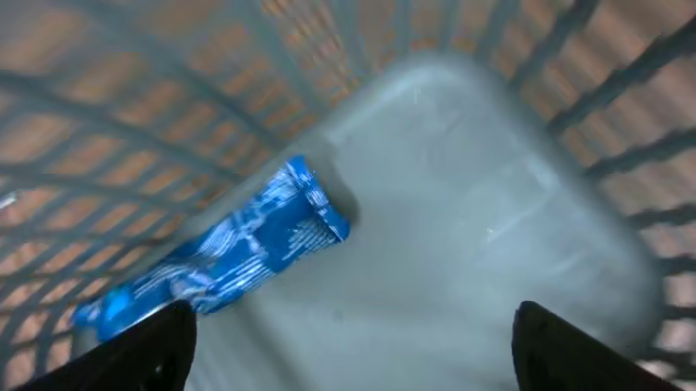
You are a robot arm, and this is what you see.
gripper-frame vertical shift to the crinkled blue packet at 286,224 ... 39 mm down.
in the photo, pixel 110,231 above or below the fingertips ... Above.
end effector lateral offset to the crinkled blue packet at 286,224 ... 39 mm left.
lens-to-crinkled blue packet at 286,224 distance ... 219 mm.
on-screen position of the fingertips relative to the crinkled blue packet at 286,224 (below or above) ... Below.
